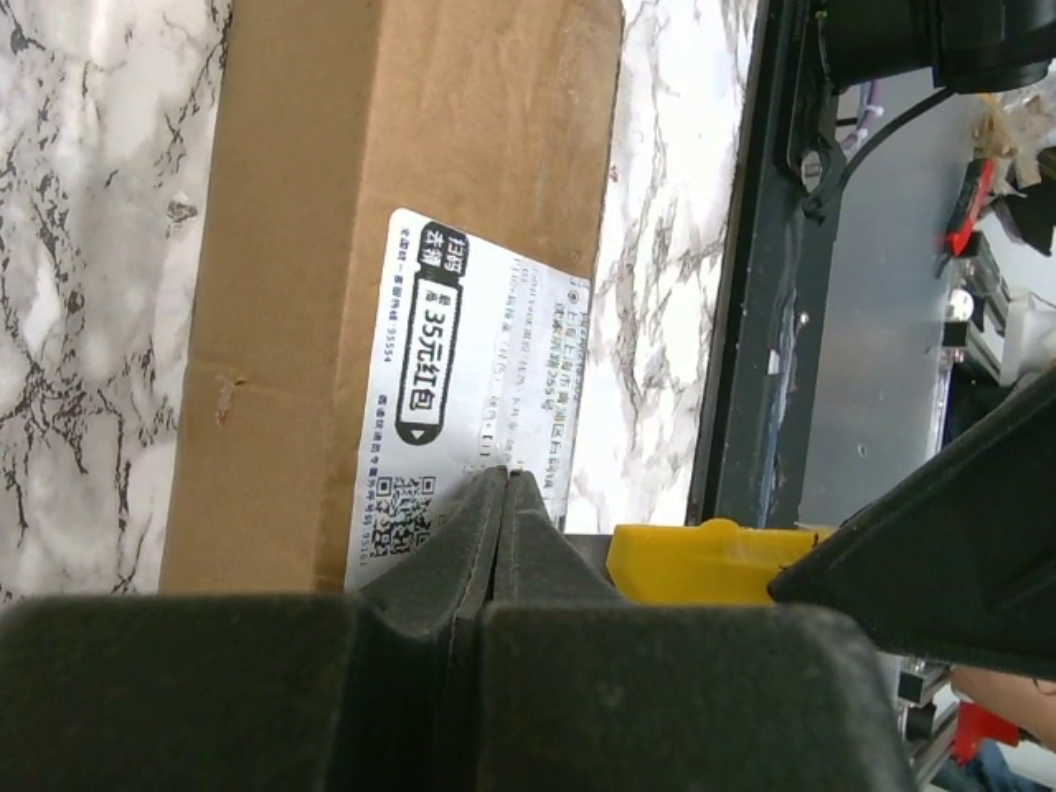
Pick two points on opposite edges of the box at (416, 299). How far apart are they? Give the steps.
Real span ≈ 9.8 cm
Edges: (200, 272), (585, 320)
Apparent span = √((585 − 200)² + (320 − 272)²) = 388 px
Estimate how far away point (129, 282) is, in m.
0.15
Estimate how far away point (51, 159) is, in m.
0.14
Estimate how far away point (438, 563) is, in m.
0.09
